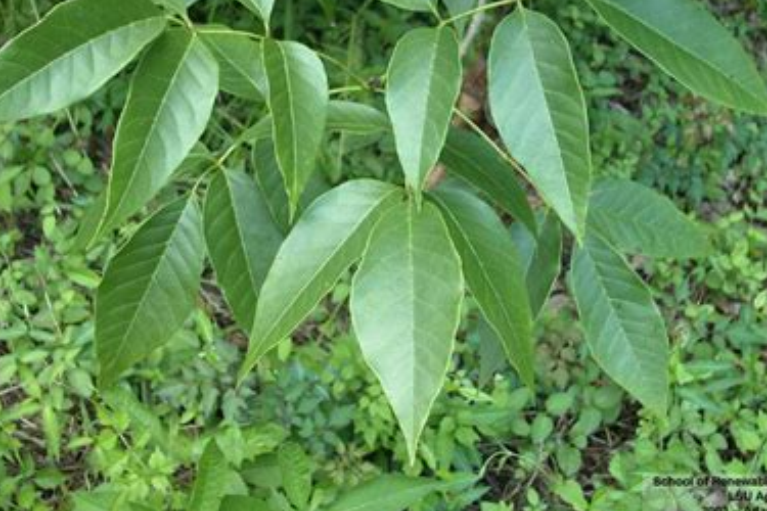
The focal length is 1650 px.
Q1. How much distance separates the camera from the green leaflet at column 408, row 311? [meters] Number only.
A1. 0.701

Q2. Could you tell me how long the green leaflet at column 408, row 311 is in the real world? [meters] Number only.
A2. 0.110

Q3. For a 0.02 meters opening, is the green leaflet at column 408, row 311 narrow enough? (Y/N)
A3. N

